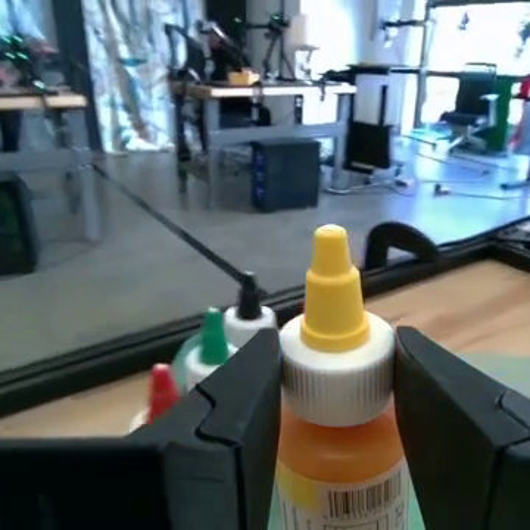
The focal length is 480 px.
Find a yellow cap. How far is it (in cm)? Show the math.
Pixel: (334, 326)
Edge pixels: (334, 225), (334, 351)
Size in the image = 351 - 225 = 126 px
Physical size ≈ 2.6 cm
Distance = focal length × physical size / size in the image = 480 × 2.6 / 126 = 9.9 cm
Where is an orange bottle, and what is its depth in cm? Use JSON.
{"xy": [342, 473], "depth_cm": 10.2}
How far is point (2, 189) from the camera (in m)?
2.299
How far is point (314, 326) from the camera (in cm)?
10.0
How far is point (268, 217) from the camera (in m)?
3.315
